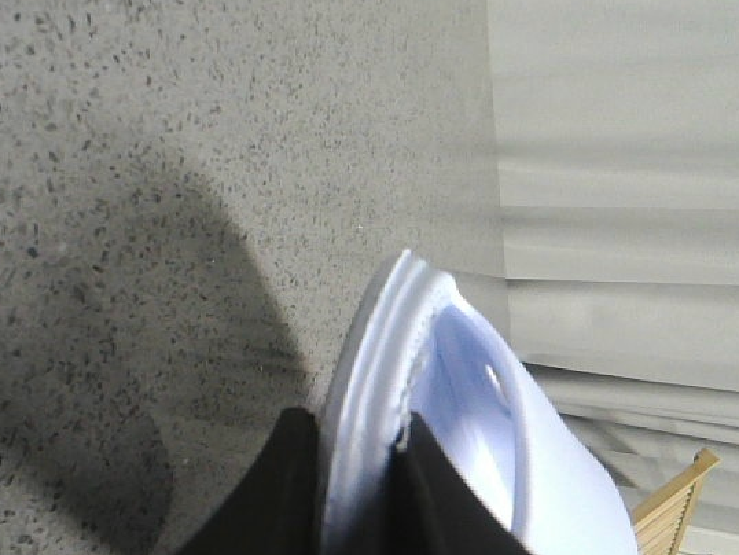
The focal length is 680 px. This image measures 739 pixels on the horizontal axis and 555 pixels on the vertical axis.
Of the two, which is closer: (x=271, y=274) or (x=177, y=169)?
(x=177, y=169)

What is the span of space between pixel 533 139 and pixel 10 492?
60.8 cm

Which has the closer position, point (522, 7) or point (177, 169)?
point (177, 169)

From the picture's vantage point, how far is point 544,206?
728 mm

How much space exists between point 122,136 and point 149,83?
0.018m

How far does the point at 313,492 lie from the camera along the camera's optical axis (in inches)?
3.70

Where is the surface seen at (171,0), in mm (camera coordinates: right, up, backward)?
(-54, 75, -184)

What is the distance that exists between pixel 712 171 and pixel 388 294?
0.621 m

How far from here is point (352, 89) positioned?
12.19 inches

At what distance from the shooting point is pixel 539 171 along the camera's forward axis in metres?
0.694

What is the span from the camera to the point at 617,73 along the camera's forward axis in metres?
0.592

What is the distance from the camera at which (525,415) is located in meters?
0.144

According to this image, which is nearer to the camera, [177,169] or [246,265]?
[177,169]

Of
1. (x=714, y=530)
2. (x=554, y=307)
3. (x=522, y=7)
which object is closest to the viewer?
(x=522, y=7)

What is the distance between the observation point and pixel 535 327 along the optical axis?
3.036 ft

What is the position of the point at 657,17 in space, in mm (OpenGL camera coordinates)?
(223, 202, -534)

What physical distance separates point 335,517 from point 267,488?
0.012 m

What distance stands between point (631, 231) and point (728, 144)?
0.472ft

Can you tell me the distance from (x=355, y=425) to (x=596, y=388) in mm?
1006

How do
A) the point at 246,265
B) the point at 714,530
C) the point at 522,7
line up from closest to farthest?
the point at 246,265 < the point at 522,7 < the point at 714,530

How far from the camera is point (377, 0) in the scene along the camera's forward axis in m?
0.327

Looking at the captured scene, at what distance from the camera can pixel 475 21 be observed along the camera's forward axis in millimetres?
530

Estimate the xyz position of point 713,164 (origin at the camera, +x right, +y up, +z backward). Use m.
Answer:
(0.316, 0.104, -0.635)
